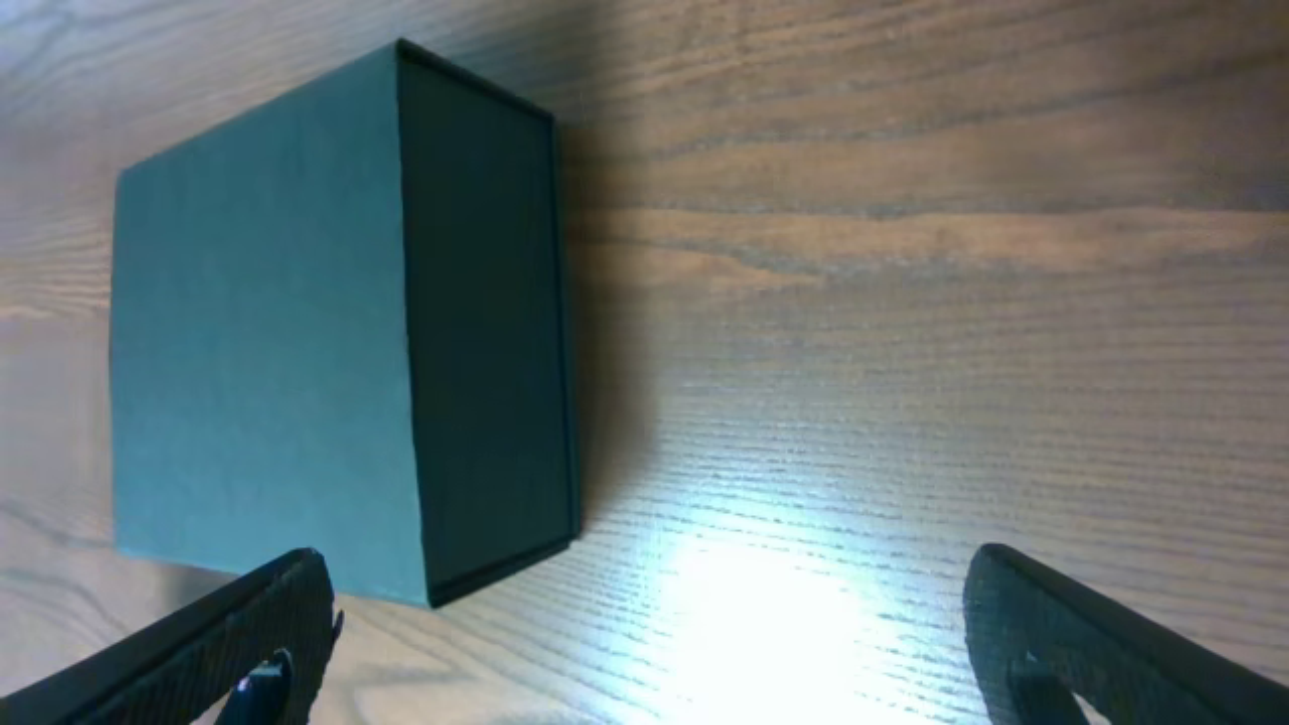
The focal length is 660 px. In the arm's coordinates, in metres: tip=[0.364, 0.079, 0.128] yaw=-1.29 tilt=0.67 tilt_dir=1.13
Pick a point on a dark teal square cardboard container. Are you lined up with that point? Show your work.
Dark teal square cardboard container: at (343, 361)
Where the gripper would land if it went straight down: (858, 463)
Error right in the image ~ -0.149 m
Error up in the image ~ 0.033 m
Image right, in the arm's axes = (cos(yaw), sin(yaw)) = (cos(-1.29), sin(-1.29)) = (0.277, -0.961)
Image up, in the arm's axes = (-sin(yaw), cos(yaw)) = (0.961, 0.277)
Move = error right * image right + error up * image up = -0.149 * (0.277, -0.961) + 0.033 * (0.961, 0.277) = (-0.010, 0.152) m
New position = tip + move = (0.364, 0.079) + (-0.010, 0.152) = (0.354, 0.231) m
Length of the move = sqrt((-0.010)**2 + 0.152**2) = 0.152 m
Lined up (within 0.02 m)? 0.152 >= 0.02, so no
